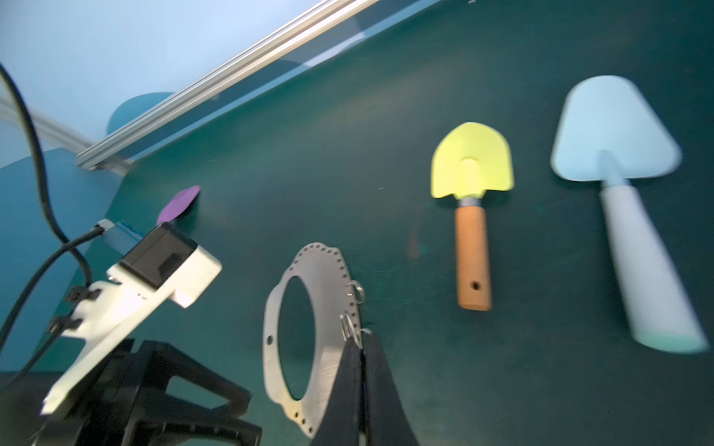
what is distance of the surface at <626, 304> to the camera
(a) 34.8 centimetres
(b) 16.8 centimetres
-> b
what is distance of the surface at <95, 350> to the camera
(a) 18.2 centimetres
(b) 12.0 centimetres
-> b
How much distance separates the camera from the surface at <499, 120>?
(a) 13.8 centimetres
(b) 3.7 centimetres
(c) 26.8 centimetres
(d) 7.1 centimetres
-> c
So how far away from us is the surface at <240, 206> in this picture?
(a) 76.3 centimetres
(b) 40.7 centimetres
-> b
Tell me the distance between the surface at <399, 35> and the surface at <499, 120>.
(a) 36.7 centimetres
(b) 25.2 centimetres
-> b
checking depth order, the surface at <103, 150> or the surface at <399, 35> nearer the camera?
(a) the surface at <399, 35>
(b) the surface at <103, 150>
-> a
Can you measure the surface at <240, 206> to the surface at <103, 150>?
(a) 108.4 centimetres
(b) 52.0 centimetres
-> b
